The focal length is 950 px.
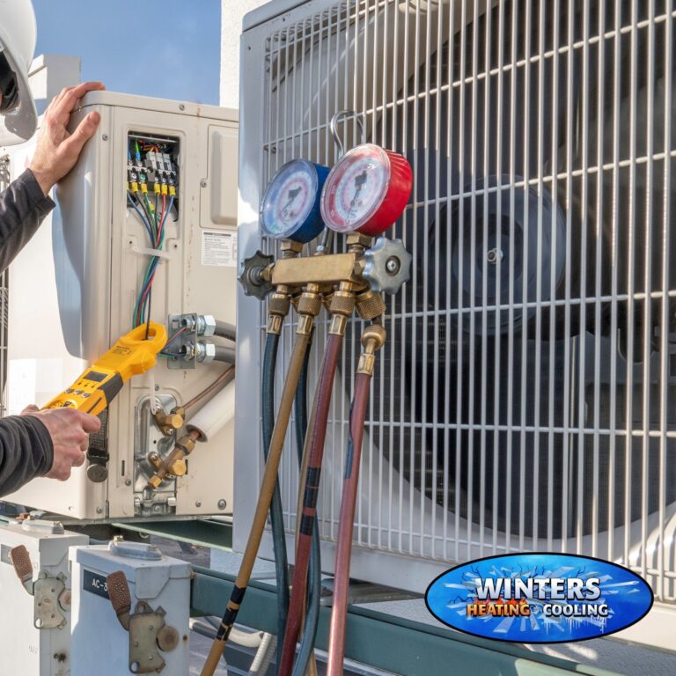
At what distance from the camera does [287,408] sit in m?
1.17

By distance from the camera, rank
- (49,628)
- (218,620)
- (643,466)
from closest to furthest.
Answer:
(643,466) < (49,628) < (218,620)

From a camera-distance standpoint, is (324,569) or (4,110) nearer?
(324,569)

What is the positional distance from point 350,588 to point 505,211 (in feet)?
1.82

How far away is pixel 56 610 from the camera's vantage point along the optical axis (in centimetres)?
183

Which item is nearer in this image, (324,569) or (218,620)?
(324,569)

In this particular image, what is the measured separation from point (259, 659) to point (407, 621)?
36.1 inches

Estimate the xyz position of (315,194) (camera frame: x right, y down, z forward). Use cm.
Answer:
(-3, -18, 118)

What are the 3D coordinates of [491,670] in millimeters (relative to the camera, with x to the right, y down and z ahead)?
(168, 363, 1037)

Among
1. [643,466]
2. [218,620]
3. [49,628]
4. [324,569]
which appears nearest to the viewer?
[643,466]

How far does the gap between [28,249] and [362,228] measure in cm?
115

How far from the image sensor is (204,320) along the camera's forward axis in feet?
6.30

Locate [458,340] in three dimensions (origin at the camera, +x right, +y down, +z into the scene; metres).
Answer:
(0.13, 0.00, 1.07)

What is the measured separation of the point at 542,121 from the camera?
0.98m

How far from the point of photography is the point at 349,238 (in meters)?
1.12

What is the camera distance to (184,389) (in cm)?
194

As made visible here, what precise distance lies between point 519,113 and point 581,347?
28 cm

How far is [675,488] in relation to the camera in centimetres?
88

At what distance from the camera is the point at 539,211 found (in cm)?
97

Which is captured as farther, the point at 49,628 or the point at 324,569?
the point at 49,628

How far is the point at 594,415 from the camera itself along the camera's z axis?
3.01 ft

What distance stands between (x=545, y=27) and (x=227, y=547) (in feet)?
4.05

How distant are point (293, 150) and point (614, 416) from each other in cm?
64
